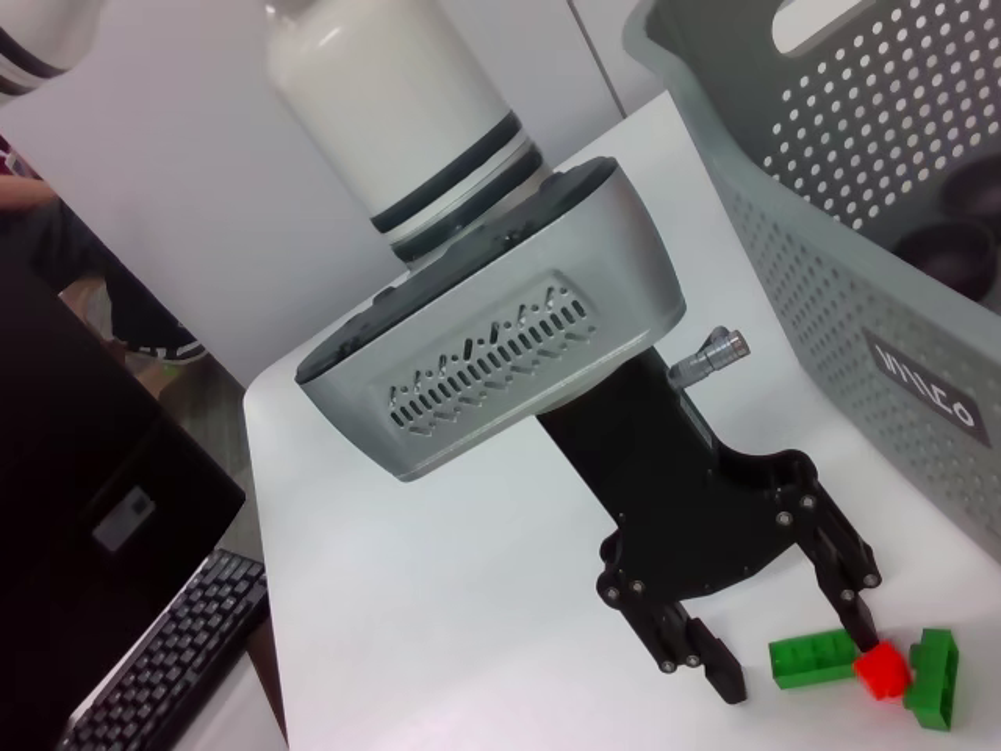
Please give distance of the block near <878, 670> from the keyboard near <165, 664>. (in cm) 69.1 cm
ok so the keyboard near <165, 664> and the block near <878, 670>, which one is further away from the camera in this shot the keyboard
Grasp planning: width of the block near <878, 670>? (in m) 0.017 m
